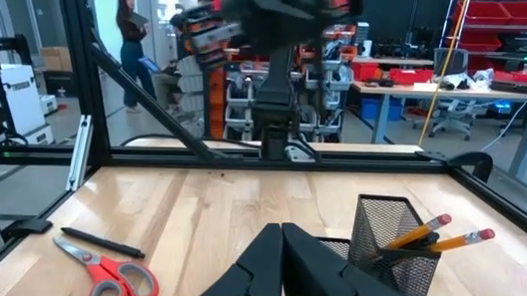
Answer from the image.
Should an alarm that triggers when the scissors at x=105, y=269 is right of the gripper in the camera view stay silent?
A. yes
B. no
A.
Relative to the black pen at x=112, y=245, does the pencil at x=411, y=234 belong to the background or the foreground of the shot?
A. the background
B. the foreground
B.
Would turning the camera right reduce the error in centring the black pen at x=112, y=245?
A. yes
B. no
B.
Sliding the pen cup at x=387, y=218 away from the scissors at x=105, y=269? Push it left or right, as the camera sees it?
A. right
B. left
A.
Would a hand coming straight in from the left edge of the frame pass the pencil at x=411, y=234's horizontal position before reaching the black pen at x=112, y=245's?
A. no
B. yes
A.
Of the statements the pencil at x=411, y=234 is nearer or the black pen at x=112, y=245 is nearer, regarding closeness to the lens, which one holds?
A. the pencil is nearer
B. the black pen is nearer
A.
